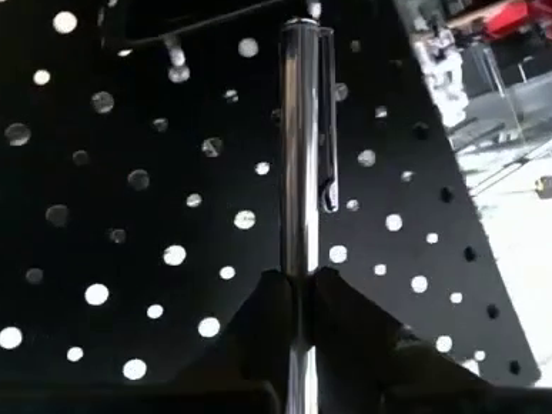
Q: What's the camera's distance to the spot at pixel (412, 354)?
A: Its depth is about 66mm.
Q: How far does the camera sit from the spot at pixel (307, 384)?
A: The depth is 94mm.
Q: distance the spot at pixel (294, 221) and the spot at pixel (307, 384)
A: Looks like 33mm.
